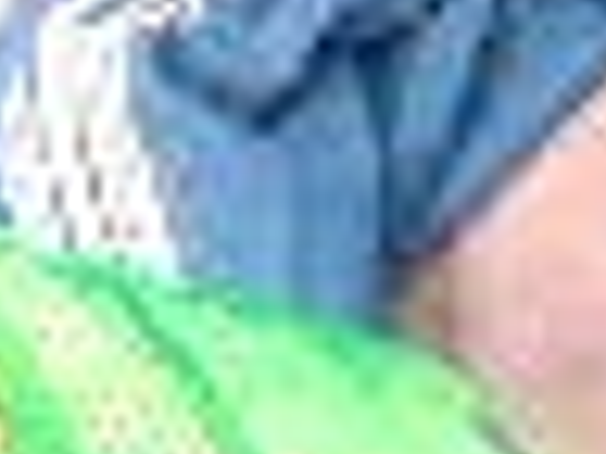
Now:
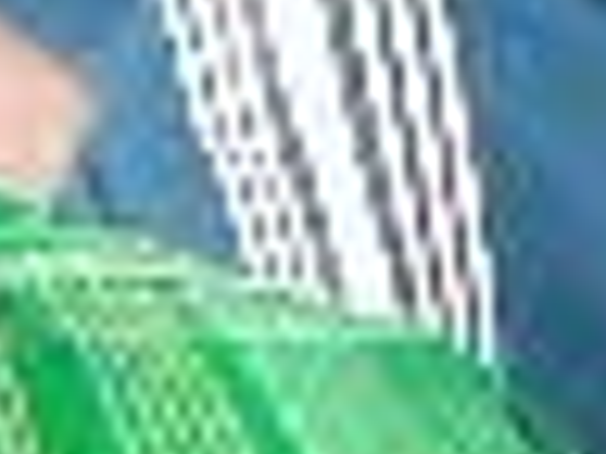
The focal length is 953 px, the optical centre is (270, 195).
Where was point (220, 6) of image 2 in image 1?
[22, 170]
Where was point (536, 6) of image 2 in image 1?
[196, 140]
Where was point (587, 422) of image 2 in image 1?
hidden
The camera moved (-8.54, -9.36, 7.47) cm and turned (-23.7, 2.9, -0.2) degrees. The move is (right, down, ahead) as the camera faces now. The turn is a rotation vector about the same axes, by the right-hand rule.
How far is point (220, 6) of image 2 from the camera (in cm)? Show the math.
Match in image 1: (22, 170)
Lens distortion: small
With the camera's turn undone = (22, 170) rotated by (23.7, -2.9, 0.2) degrees = (-59, -259)
Disparity in x = -59 - 220 = -279 px
Pixels from centre = -59 - 270 = -329 px
Depth = (focal length * move right - pixels from centre * move ahead) / disparity = (953 * (-8.54) - (-329) * 7.47) / (-279) = (-8138.62 - (-2457.63)) / (-279) = -5680.99 / (-279) = 20.4 cm
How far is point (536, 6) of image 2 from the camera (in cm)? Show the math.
Match in image 1: (196, 140)
Lens distortion: too large to triangulate
Depth by eye ≈ 15.9 cm
